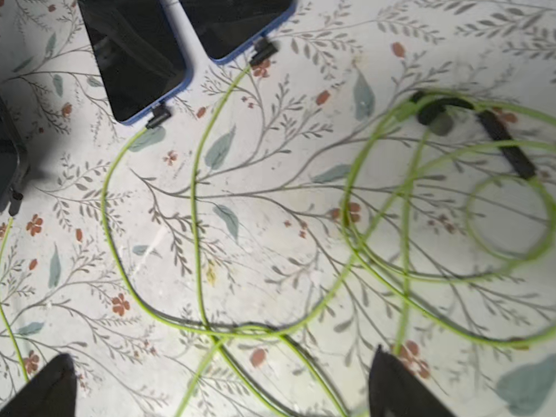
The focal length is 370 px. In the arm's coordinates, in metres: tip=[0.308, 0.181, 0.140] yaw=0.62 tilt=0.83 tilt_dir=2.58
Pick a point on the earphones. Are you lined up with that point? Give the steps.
Earphones: at (195, 206)
Spot straight below the gripper: (317, 328)
Error right in the image ~ -0.078 m
Error up in the image ~ 0.069 m
Image right, in the arm's axes = (cos(yaw), sin(yaw)) = (cos(0.62), sin(0.62)) = (0.814, 0.581)
Image up, in the arm's axes = (-sin(yaw), cos(yaw)) = (-0.581, 0.814)
Move = error right * image right + error up * image up = -0.078 * (0.814, 0.581) + 0.069 * (-0.581, 0.814) = (-0.104, 0.011) m
Goal = tip + move = (0.308, 0.181) + (-0.104, 0.011) = (0.204, 0.192) m
Distance to move = sqrt((-0.104)**2 + 0.011**2) = 0.105 m
Lined up (within 0.02 m)? 0.105 >= 0.02, so no
